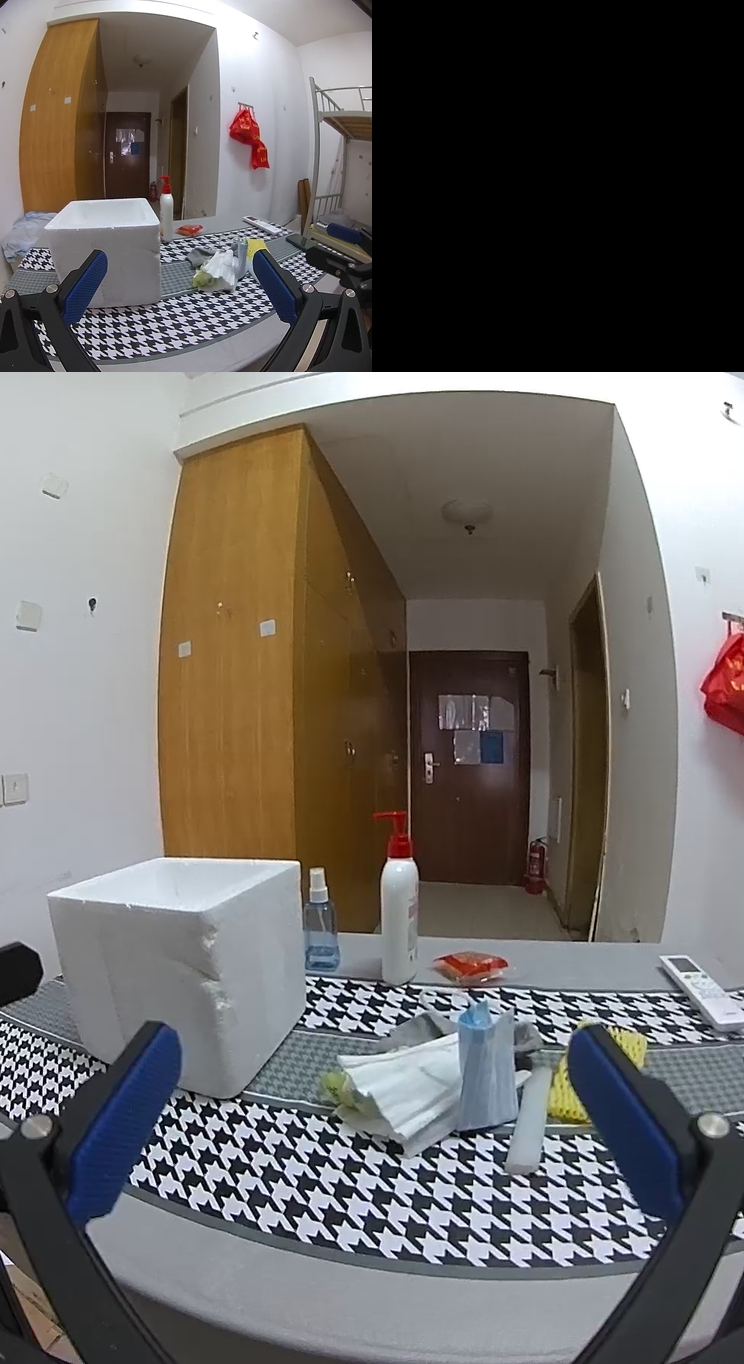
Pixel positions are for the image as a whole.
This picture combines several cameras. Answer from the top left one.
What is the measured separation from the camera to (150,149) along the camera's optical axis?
3987mm

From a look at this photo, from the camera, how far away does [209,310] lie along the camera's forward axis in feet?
0.835

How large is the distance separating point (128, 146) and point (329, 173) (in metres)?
3.860

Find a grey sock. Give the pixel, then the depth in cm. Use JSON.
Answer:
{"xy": [201, 254], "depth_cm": 43.7}

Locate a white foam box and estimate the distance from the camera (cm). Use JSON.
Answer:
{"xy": [109, 246], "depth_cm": 22.3}

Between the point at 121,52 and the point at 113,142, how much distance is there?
2135 millimetres

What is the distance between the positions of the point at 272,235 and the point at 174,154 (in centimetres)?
261.1

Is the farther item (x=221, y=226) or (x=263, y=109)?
(x=263, y=109)

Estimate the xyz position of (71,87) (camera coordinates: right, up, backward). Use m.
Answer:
(-0.979, 0.889, -1.116)

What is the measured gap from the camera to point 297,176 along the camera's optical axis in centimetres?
208.0

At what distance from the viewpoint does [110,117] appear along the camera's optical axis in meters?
3.527

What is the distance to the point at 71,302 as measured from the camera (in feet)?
0.186

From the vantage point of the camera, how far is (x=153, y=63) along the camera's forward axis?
232.9 cm

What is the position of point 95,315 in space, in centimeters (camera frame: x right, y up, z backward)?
(-15.6, -22.2, -21.3)

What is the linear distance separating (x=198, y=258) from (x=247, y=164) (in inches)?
59.00

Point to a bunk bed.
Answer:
(369, 126)

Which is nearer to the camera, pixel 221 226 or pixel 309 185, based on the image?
pixel 221 226

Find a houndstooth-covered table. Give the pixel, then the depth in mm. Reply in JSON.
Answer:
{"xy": [149, 320], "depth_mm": 226}

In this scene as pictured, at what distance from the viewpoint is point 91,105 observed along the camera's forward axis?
1764 mm

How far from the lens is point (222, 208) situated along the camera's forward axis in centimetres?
169.5

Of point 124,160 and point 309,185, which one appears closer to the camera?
point 309,185
